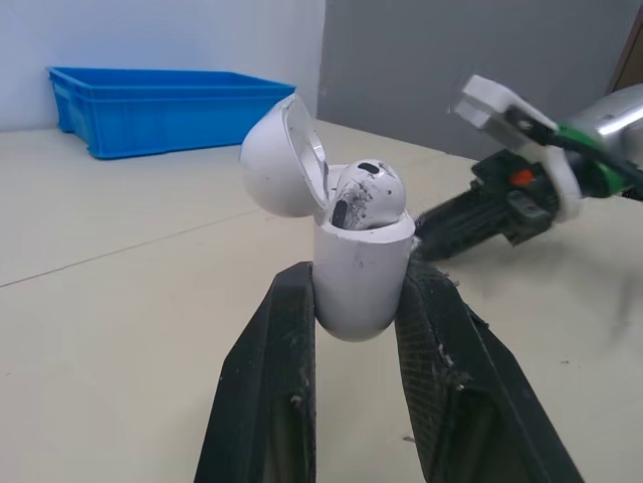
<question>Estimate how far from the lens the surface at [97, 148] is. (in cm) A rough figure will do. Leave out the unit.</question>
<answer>46</answer>
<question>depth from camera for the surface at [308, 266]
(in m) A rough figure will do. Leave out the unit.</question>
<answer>0.09</answer>
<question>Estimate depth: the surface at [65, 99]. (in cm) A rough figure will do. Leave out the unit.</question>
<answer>51</answer>
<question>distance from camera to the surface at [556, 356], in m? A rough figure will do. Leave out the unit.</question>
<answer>0.22</answer>
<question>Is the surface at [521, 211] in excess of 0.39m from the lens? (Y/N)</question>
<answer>N.</answer>
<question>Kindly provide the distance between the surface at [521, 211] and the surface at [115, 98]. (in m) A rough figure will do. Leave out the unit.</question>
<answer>0.44</answer>
